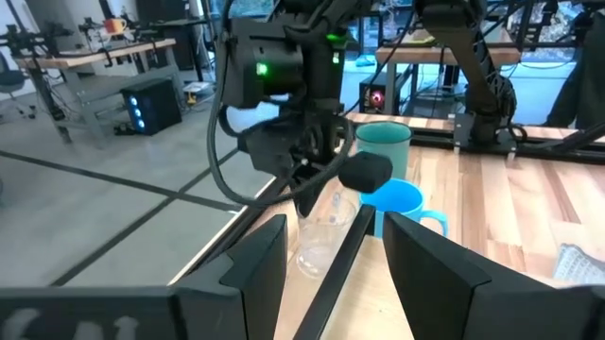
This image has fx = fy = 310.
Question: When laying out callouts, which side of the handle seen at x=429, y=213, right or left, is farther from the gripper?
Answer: right

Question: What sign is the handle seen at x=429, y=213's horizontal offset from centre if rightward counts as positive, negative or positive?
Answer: positive

